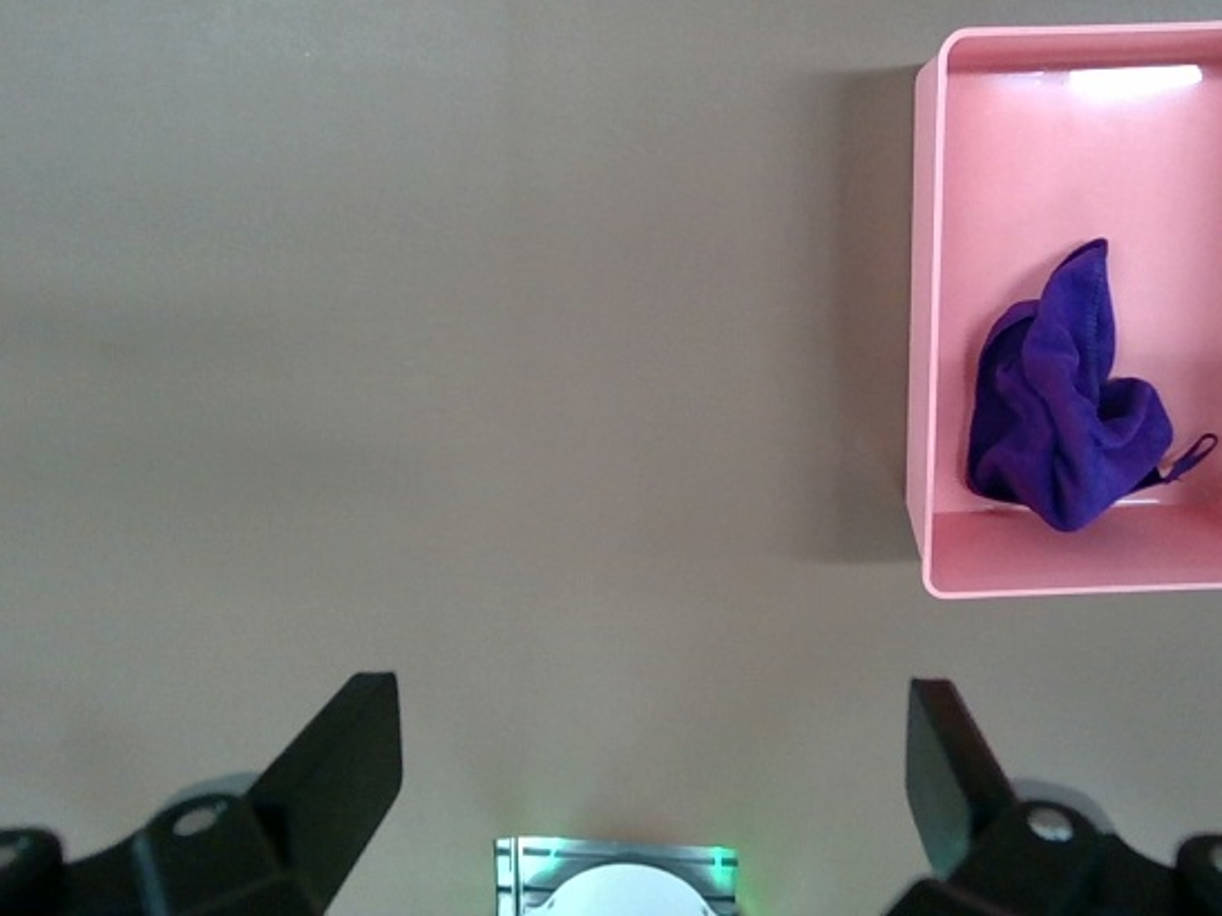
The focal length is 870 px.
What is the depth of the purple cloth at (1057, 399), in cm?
52.8
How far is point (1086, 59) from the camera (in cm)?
51.2
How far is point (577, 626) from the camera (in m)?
0.634
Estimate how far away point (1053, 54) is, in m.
0.489
